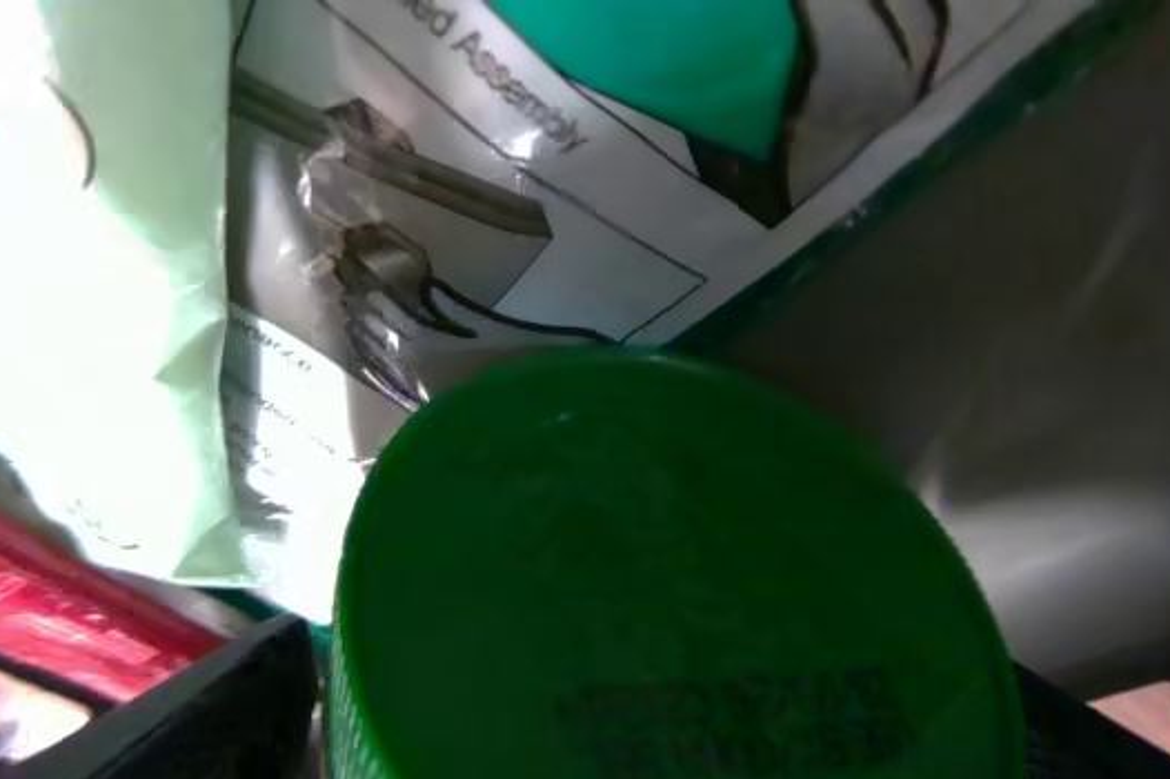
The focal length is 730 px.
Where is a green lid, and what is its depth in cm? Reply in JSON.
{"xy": [663, 613], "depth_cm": 6.6}
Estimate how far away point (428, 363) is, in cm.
8.7
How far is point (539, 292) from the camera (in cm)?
7.8
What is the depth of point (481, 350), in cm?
8.5
